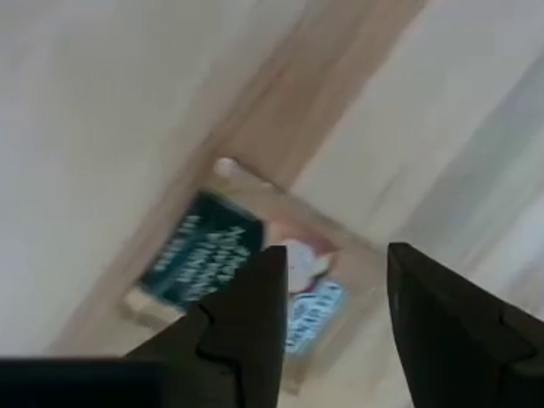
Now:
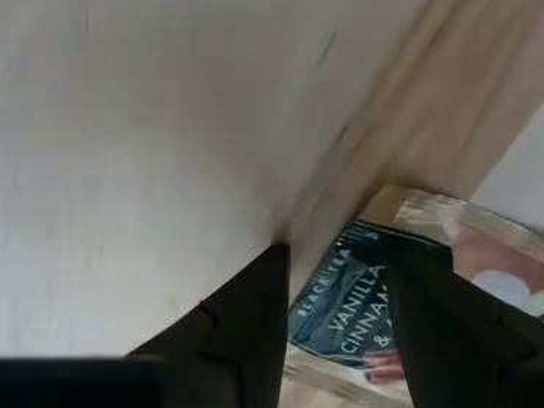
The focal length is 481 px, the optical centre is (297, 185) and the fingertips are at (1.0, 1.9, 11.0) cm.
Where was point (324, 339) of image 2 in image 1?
[172, 290]
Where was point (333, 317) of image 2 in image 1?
[180, 271]
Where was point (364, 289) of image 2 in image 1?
[206, 251]
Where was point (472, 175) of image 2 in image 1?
[290, 169]
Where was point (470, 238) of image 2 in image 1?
[277, 215]
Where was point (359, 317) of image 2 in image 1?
[201, 272]
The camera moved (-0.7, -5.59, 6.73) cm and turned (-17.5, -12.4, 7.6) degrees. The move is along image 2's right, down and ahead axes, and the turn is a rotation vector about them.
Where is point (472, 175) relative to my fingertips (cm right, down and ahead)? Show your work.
Match in image 1: (290, 169)
Lens distortion: small
Without the rotation = (290, 169) rotated by (17.5, 12.4, -7.6) degrees = (386, 7)
Parallax in y = 7 − 175 = -168 px
Pixels from centre = 7 − 185 = -178 px
Depth = (focal length × move down − pixels from centre × move ahead) ÷ parallax = (481 × (-5.59) − (-178) × 6.73) ÷ (-168) = (-2688.79 − (-1197.94)) ÷ (-168) = -1490.85 ÷ (-168) = 8.9 cm
Right of the camera = (x − centre x) × depth ÷ focal length = (472 − 297) × 8.9 ÷ 481 = 3.2 cm
Down from the camera = (y − centre y) × depth ÷ focal length = (175 − 185) × 8.9 ÷ 481 = -0.2 cm
From the fingertips = (right, down, depth) − fingertips = (3.2, -0.2, 8.9) − (1.0, 1.9, 11.0) = (2.2, -2.1, -2.1) cm
Is that point where the fingertips would close? no
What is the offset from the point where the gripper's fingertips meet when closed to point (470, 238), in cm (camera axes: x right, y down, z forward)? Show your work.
Match in image 1: (277, 215)
Lens distortion: small
Without the rotation = (277, 215) rotated by (17.5, 12.4, -7.6) degrees = (378, 60)
Parallax in y = 60 − 238 = -178 px
Pixels from centre = 60 − 185 = -125 px
Depth = (focal length × move down − pixels from centre × move ahead) ÷ parallax = (481 × (-5.59) − (-125) × 6.73) ÷ (-178) = (-2688.79 − (-841.25)) ÷ (-178) = -1847.54 ÷ (-178) = 10.4 cm
Right of the camera = (x − centre x) × depth ÷ focal length = (470 − 297) × 10.4 ÷ 481 = 3.7 cm
Down from the camera = (y − centre y) × depth ÷ focal length = (238 − 185) × 10.4 ÷ 481 = 1.1 cm
From the fingertips = (right, down, depth) − fingertips = (3.7, 1.1, 10.4) − (1.0, 1.9, 11.0) = (2.7, -0.8, -0.6) cm
Is that point where the fingertips would close? maybe
